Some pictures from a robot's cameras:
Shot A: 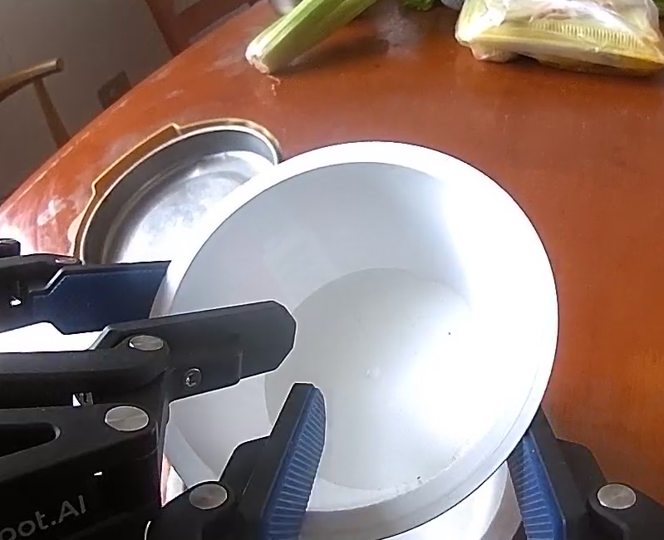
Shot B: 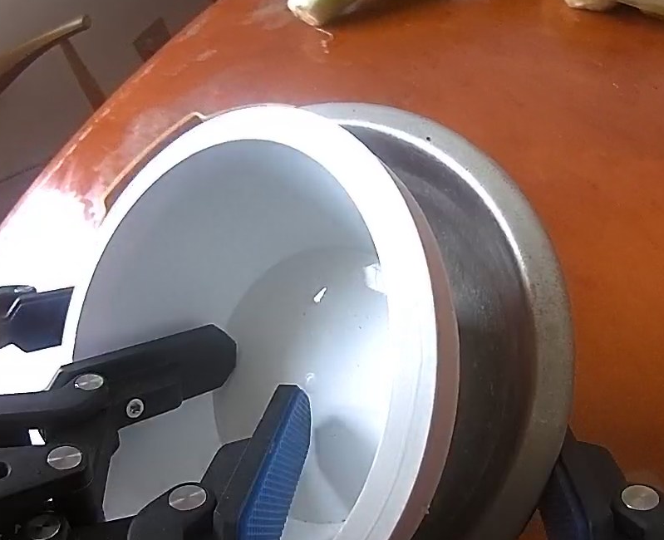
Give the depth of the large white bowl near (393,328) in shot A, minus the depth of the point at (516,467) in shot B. 77mm.
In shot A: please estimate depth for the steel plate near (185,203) 324mm.
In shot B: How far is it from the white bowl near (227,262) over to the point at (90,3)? 1195mm.
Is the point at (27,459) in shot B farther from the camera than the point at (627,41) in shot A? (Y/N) N.
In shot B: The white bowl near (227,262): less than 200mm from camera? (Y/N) Y.
